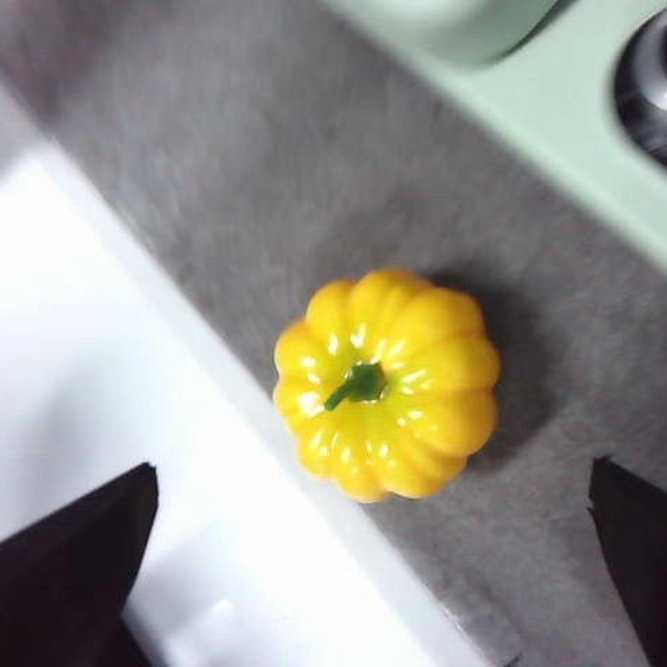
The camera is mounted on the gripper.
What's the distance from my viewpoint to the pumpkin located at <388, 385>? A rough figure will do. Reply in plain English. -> 207 millimetres from the camera.
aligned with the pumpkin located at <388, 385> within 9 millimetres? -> no
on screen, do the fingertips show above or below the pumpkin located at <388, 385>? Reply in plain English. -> The fingertips appear below the pumpkin located at <388, 385> in the shot.
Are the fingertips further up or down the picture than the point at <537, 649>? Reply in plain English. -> The fingertips are further up in the picture.
